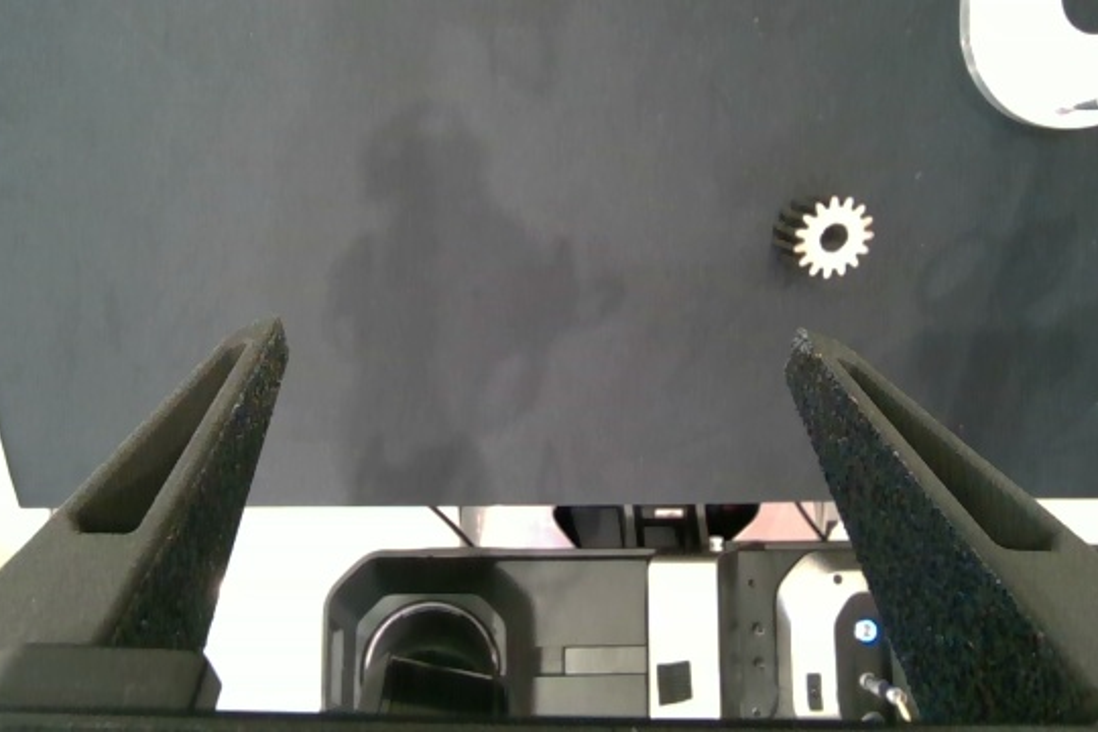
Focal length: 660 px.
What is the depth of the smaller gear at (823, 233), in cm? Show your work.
Actual size ≈ 4.1 cm
Edge pixels: (821, 201), (827, 278)
Size in pixels = sqrt((827 - 821)^2 + (278 - 201)^2) = 77 px
Distance from the camera = focal length * actual size / size in pixels = 660 * 4.1 / 77 = 35.1 cm
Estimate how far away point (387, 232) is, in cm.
35.4
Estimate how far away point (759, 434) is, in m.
0.407
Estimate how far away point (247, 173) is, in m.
0.338
